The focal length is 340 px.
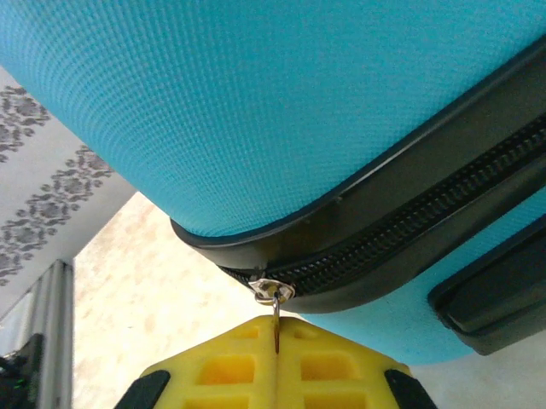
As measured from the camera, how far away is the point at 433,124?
6.5 centimetres

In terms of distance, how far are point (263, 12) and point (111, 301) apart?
15.86 inches

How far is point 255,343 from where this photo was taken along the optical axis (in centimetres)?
7.4

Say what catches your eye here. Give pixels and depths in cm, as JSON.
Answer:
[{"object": "black zipper", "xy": [401, 239], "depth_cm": 7.8}, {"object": "black handle", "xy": [495, 307], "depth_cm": 8.5}]

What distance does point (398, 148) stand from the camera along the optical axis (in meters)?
0.067

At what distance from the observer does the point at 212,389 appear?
5.8cm

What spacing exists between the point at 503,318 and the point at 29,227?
0.694 m

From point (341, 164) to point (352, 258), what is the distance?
24 millimetres

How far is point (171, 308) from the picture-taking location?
300 millimetres

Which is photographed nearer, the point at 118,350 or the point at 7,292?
the point at 118,350

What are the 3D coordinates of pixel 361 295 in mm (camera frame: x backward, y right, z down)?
(-87, 23, 23)

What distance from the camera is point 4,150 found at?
21.15 inches

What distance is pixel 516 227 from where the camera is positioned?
0.285 feet

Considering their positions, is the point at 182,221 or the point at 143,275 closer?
the point at 182,221

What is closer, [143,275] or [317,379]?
[317,379]

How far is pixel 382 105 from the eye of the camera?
0.063 metres

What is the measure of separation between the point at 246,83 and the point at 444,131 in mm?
40

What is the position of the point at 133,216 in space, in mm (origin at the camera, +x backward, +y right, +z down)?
(-517, -216, 13)
